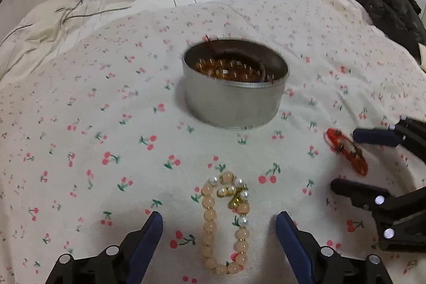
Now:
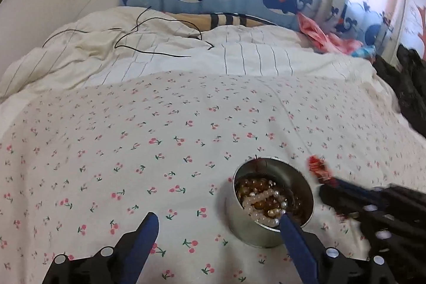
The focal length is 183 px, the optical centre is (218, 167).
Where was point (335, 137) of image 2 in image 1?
[301, 31]
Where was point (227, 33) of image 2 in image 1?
out of view
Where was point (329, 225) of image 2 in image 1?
[318, 100]
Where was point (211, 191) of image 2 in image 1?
[168, 87]
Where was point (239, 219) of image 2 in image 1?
[198, 92]
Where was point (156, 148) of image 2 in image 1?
[108, 72]
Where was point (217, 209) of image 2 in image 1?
[177, 100]
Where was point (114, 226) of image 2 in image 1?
[73, 156]
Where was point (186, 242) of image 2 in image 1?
[145, 141]
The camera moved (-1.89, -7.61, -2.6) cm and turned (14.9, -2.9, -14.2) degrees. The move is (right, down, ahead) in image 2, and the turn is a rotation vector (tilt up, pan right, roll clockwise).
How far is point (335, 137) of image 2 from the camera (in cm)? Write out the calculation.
Match in image 1: (301, 31)
Lens distortion: too large to triangulate
Depth by eye: about 31.2 cm
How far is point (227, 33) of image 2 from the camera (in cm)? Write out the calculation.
Match in image 1: out of view, so can't triangulate
Depth by eye: about 62.4 cm
